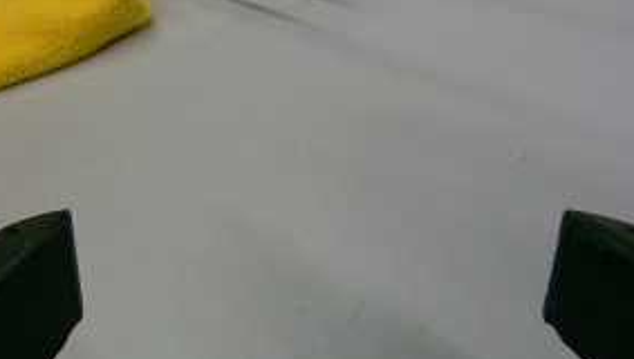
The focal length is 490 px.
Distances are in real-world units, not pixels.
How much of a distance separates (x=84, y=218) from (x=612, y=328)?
0.166m

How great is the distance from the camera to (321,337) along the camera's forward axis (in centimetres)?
14.2

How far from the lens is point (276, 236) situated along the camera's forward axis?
16.6 cm

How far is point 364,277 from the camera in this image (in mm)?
154

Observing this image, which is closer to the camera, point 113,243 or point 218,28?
point 113,243

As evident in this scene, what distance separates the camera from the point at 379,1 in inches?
9.73

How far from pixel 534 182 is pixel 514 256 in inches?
1.20

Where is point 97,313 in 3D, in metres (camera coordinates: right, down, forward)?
(-0.072, 0.044, 0.152)

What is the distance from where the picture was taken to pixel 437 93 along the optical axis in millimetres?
202

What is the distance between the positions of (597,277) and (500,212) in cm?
8.3

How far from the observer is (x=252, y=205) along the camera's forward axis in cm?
17.5

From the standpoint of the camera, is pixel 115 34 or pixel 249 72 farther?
pixel 115 34

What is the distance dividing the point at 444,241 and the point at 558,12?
13.2 centimetres

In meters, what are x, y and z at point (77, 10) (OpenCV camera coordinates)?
(-0.120, -0.085, 0.234)

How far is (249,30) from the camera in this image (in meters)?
0.244

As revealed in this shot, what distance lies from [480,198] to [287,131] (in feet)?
0.250

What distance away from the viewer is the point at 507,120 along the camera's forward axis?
190 mm

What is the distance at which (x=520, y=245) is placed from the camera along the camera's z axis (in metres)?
0.156

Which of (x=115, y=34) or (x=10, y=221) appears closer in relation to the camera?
(x=10, y=221)

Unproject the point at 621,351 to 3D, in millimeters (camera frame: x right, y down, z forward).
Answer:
(47, 27, 80)

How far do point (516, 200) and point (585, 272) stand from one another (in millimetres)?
85

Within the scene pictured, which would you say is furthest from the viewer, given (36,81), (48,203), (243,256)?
(36,81)

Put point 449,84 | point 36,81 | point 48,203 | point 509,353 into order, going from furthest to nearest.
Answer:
point 36,81
point 449,84
point 48,203
point 509,353
